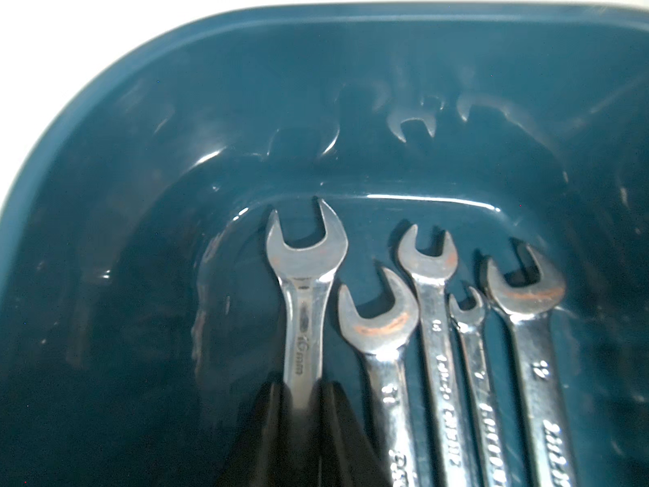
(1) Is the spot at [140, 130] less than 2 inches from the camera? Yes or no?
Solution: no
(2) Is the wrench at [304, 270] less than 2 inches from the camera? Yes or no?
Solution: no
(3) Is the spot at [274, 15] less than 5 inches from the camera? Yes or no?
Solution: yes
(4) Is the box at [86, 211] less than 4 inches from the camera? Yes or no?
Solution: yes
(5) Is the spot at [99, 40] less than 4 inches from the camera? Yes or no?
Solution: no
(6) Is the spot at [478, 270] less than 2.2 inches from the camera? Yes or no?
Solution: no
(7) Any idea how far the spot at [274, 15] is from the spot at [359, 327]? (in inches) Roughly is fine. Just the number.
Solution: 4
